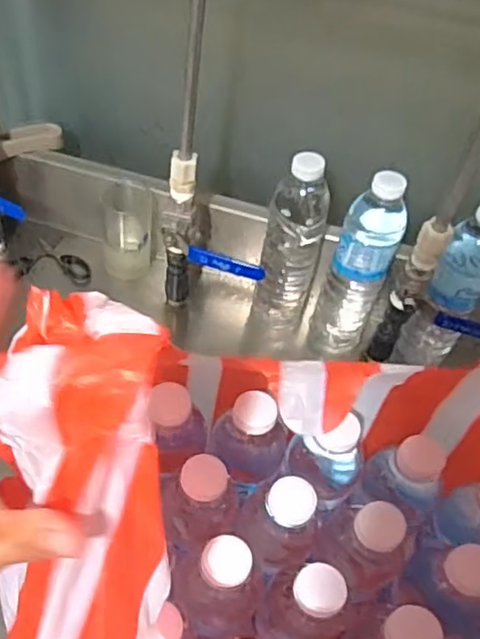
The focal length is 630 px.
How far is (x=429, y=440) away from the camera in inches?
17.50

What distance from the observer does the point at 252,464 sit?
1.526 ft

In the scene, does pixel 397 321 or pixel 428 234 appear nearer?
pixel 428 234

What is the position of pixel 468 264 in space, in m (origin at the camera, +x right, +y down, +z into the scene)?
(0.221, -0.049, 0.659)

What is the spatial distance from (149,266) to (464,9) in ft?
1.558

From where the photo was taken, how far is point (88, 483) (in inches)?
8.91

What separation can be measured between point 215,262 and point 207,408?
224 millimetres

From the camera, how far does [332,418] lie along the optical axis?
384mm

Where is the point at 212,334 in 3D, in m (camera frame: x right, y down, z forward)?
(-0.037, 0.023, 0.820)

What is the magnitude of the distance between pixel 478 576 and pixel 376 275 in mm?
359

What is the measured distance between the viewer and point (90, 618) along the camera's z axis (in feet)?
0.873

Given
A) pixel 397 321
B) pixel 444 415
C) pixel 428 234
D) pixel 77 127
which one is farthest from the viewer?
pixel 77 127

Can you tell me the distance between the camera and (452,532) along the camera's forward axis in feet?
1.516

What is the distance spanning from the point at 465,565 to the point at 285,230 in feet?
1.347

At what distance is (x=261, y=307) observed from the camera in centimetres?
77.3

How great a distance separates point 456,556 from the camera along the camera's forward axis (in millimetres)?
400

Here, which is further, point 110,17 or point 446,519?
point 110,17

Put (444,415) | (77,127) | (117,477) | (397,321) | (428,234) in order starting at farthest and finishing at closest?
(77,127) → (397,321) → (428,234) → (444,415) → (117,477)

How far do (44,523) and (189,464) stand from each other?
20.1 centimetres

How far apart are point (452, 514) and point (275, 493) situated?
0.144 meters

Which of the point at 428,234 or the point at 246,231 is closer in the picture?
the point at 428,234

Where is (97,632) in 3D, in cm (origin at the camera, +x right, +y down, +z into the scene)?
(-6.4, 14.2, 26.4)

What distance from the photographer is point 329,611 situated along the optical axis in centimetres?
36.4
